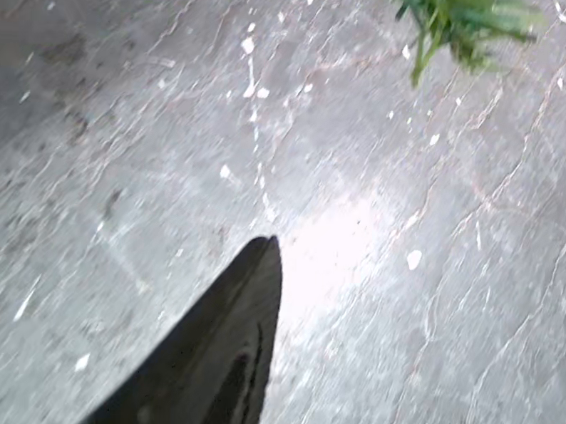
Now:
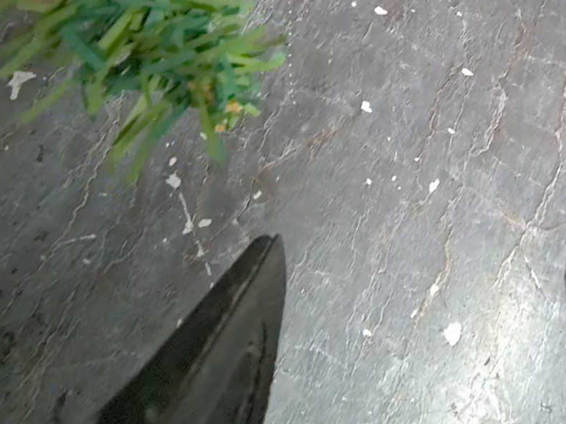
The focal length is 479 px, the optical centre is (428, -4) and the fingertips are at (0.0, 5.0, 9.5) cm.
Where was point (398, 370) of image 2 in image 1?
[370, 272]
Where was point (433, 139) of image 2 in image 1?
[444, 102]
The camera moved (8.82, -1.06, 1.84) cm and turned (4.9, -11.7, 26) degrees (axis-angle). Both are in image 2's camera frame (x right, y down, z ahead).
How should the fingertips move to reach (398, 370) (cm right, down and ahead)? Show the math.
Same point in image 1: (370, 272)
Lens distortion: small
Corrected for the turn = (370, 272) rotated by (-4.9, 11.7, -26) degrees = (611, 310)
Disparity in x = 611 - 398 = 213 px
Pixels from centre = 611 - 428 = 183 px
Depth = (focal length * move right - pixels from centre * move ahead) / disparity = (479 * 8.82 - 183 * 1.84) / 213 = (4224.78 - 336.72) / 213 = 3888.06 / 213 = 18.3 cm
Right of the camera ≈ -1.1 cm
Down from the camera ≈ 13.4 cm
From the fingertips = (right, down, depth) - fingertips = (-1.1, 13.4, 18.3) - (0.0, 5.0, 9.5) = (-1.1, 8.4, 8.8) cm
Would closing now pinch that exact spot? no
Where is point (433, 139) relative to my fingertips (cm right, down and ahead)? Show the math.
Same point in image 1: (444, 102)
Lens distortion: small
Corrected for the turn = (444, 102) rotated by (-4.9, 11.7, -26) degrees = (600, 108)
Disparity in x = 600 - 433 = 167 px
Pixels from centre = 600 - 428 = 172 px
Depth = (focal length * move right - pixels from centre * move ahead) / disparity = (479 * 8.82 - 172 * 1.84) / 167 = (4224.78 - 316.48) / 167 = 3908.3 / 167 = 23.4 cm
Right of the camera ≈ 0.2 cm
Down from the camera ≈ 6.6 cm
From the fingertips = (right, down, depth) - fingertips = (0.2, 6.6, 23.4) - (0.0, 5.0, 9.5) = (0.2, 1.6, 13.9) cm
Would closing now pinch that exact spot? no
